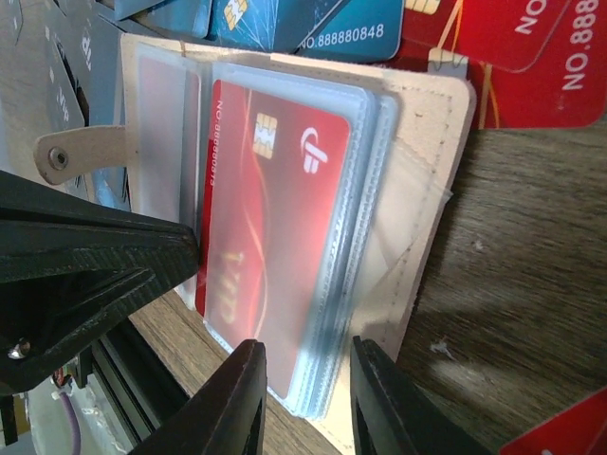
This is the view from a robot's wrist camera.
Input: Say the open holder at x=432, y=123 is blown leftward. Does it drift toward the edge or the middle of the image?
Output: the middle
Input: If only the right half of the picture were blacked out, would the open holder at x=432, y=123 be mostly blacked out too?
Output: yes
